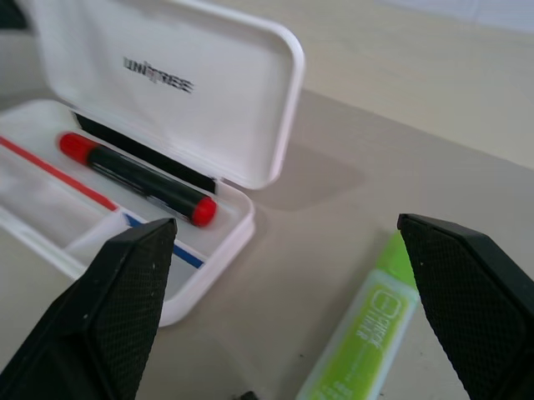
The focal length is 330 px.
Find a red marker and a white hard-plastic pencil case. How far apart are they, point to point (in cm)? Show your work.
Red marker: at (162, 191), depth ≈ 18.7 cm
White hard-plastic pencil case: at (119, 58), depth ≈ 19.6 cm
Gap in the image plane ≈ 8.5 cm
Depth gap = 19.6 - 18.7 = 0.9 cm
Total distance = √(gap in the image plane² + depth gap²) = √(8.5² + 0.9²) = 8.5 cm
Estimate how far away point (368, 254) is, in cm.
17.8
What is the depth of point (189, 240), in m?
0.179
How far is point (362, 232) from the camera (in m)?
0.189
